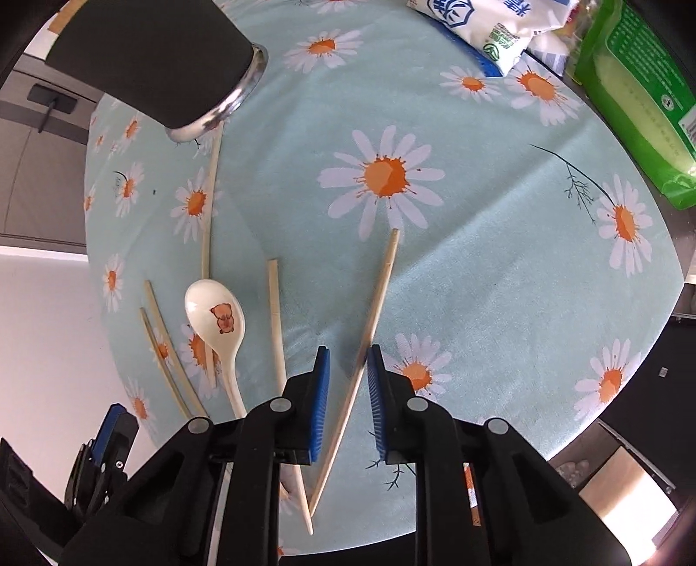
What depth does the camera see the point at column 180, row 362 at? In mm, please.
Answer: approx. 168 millimeters
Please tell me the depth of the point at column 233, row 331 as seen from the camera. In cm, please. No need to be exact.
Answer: approx. 15 centimeters
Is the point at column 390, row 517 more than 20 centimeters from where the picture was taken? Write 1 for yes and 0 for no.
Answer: 0
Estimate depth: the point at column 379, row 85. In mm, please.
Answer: approx. 132 millimeters
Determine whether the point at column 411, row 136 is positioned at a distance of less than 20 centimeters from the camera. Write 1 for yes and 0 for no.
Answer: 1
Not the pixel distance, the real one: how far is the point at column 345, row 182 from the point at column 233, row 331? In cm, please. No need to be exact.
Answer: approx. 11 centimeters
